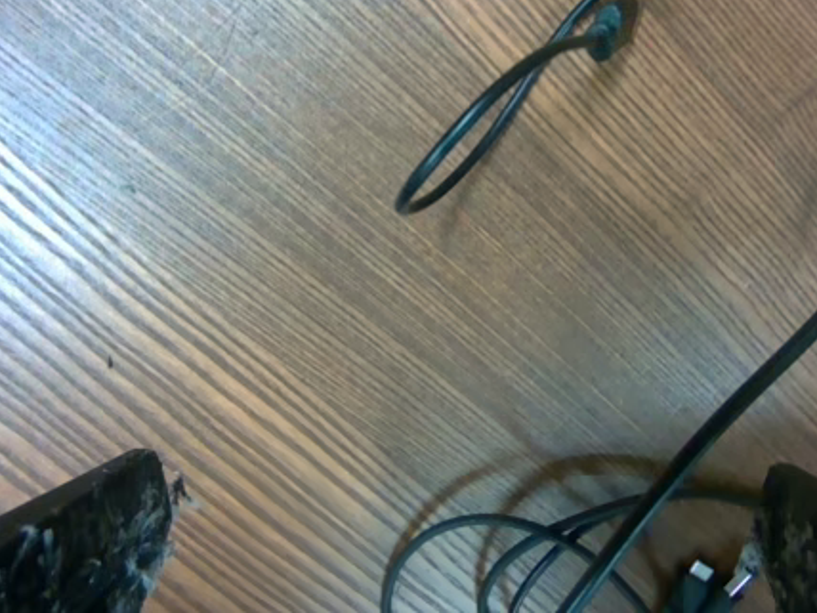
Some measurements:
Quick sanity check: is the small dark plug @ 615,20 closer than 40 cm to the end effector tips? Yes.
